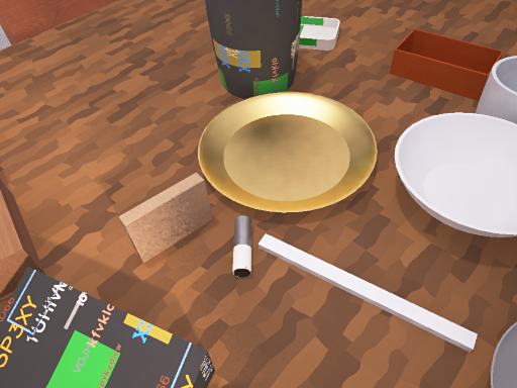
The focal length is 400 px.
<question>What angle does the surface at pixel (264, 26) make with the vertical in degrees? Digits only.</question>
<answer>1</answer>
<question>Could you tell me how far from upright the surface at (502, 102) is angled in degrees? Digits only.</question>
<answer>1</answer>
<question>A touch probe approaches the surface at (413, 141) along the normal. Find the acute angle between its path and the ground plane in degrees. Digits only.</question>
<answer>31</answer>
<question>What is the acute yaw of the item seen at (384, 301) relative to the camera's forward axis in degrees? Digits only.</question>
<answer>55</answer>
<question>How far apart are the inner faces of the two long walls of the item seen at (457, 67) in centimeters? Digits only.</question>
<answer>5</answer>
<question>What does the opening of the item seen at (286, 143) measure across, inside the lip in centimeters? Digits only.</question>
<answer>17</answer>
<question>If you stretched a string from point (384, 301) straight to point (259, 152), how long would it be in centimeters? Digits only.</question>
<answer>19</answer>
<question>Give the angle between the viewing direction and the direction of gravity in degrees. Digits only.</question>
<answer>41</answer>
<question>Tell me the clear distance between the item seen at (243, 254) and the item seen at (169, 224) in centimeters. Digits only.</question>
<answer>2</answer>
